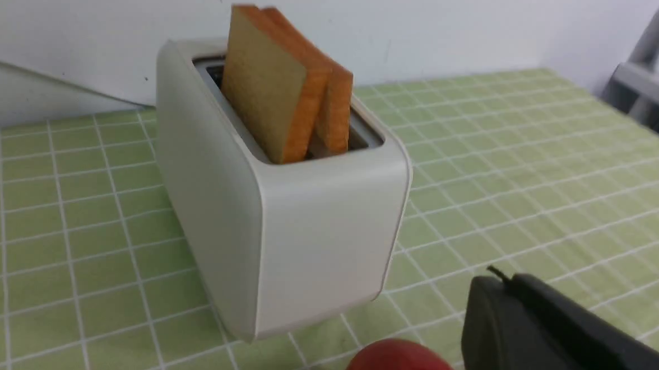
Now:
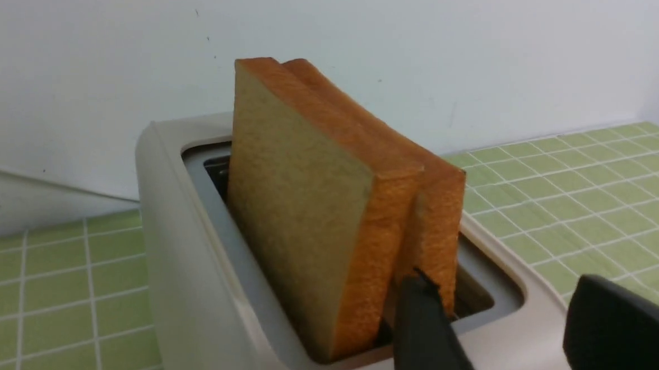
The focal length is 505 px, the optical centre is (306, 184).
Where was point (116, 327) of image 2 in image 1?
[129, 187]
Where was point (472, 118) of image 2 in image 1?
[401, 54]
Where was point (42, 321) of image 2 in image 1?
[74, 180]
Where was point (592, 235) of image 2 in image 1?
[478, 148]
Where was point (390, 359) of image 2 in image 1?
[312, 163]
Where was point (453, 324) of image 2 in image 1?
[345, 154]
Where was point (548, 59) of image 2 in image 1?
[464, 9]
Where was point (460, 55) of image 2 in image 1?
[393, 1]
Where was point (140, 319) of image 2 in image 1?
[146, 183]
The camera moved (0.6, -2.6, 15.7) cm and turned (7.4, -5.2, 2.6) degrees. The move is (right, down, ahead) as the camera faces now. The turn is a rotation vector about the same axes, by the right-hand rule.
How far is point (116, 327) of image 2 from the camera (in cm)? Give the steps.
Match in image 1: (129, 187)
Lens distortion: small
Corrected for the turn = (129, 187) rotated by (-7.4, 5.2, -2.6) degrees = (179, 259)
Parallax in y = 259 - 327 = -68 px
Pixels from centre = 259 - 184 = 75 px
Depth = (focal length × move down - pixels from centre × move ahead) / parallax = (505 × (-2.6) - 75 × 15.7) / (-68) = (-1313 - 1177.5) / (-68) = -2490.5 / (-68) = 36.6 cm
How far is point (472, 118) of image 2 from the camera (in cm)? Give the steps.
Match in image 1: (401, 54)
Lens distortion: small
Corrected for the turn = (401, 54) rotated by (-7.4, 5.2, -2.6) degrees = (442, 115)
Parallax in x = 442 - 472 = -30 px
Pixels from centre = 442 - 306 = 136 px
Depth = (focal length × move right - pixels from centre × move ahead) / parallax = (505 × 0.6 - 136 × 15.7) / (-30) = (303 - 2135.2) / (-30) = -1832.2 / (-30) = 61.1 cm
